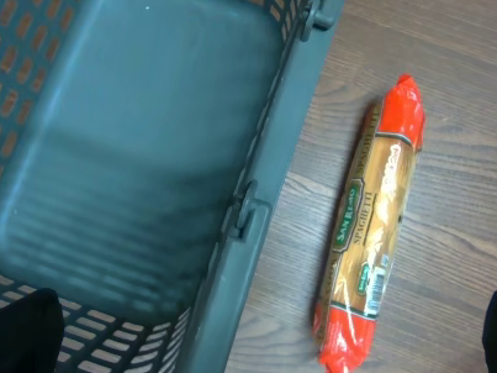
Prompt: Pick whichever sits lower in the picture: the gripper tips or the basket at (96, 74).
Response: the gripper tips

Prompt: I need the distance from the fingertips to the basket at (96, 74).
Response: 0.418 metres

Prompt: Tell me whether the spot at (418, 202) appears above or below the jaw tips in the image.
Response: above

